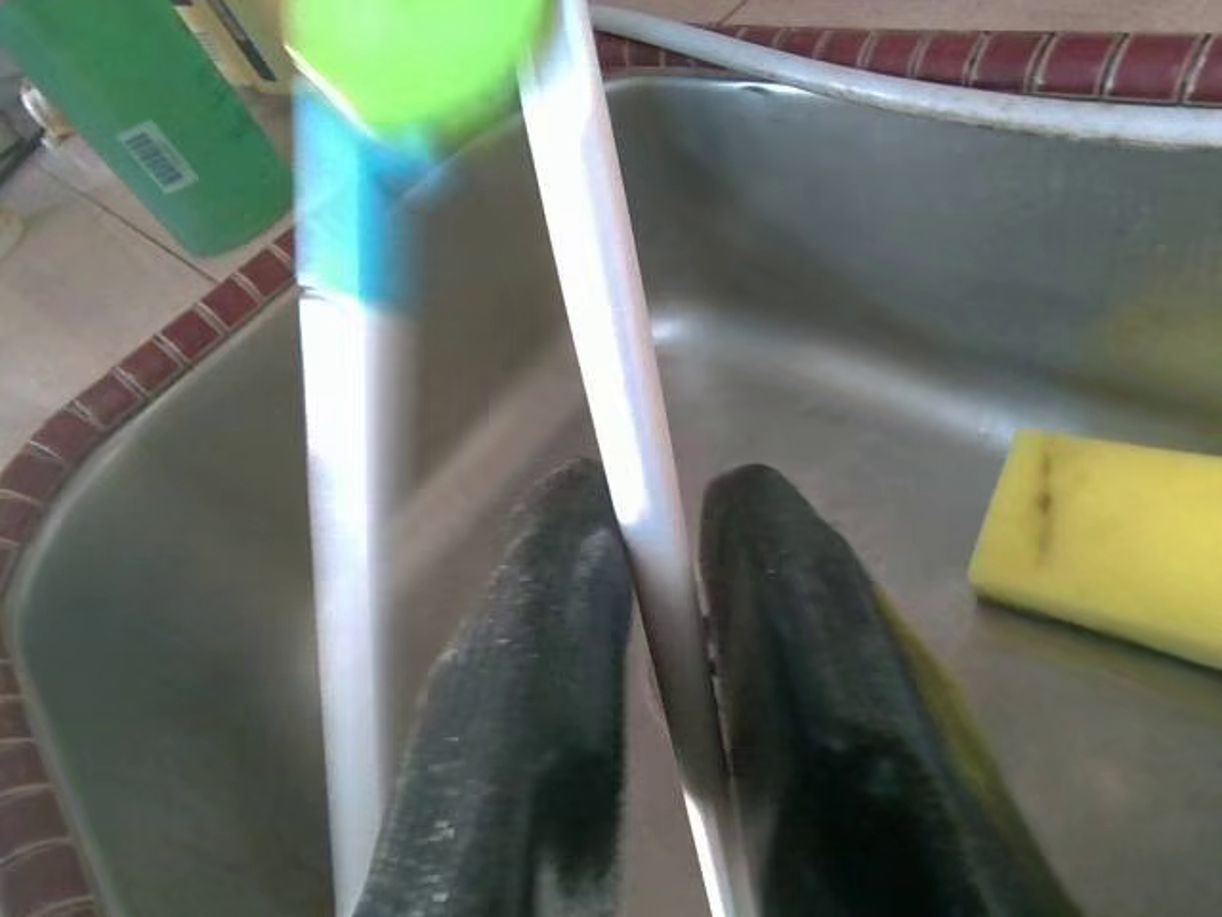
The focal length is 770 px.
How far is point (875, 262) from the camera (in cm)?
28.9
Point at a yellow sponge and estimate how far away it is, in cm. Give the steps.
Location: (1108, 543)
Edge pixels: (1093, 630), (1120, 443)
Apparent span = sqrt((1120 - 1093)**2 + (630 - 443)**2) = 189 px
Physical span ~ 6.7 cm
Depth = focal length * physical span / apparent span = 770 * 6.7 / 189 = 27.3 cm
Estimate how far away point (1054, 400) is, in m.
0.28
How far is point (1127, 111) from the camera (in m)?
0.20
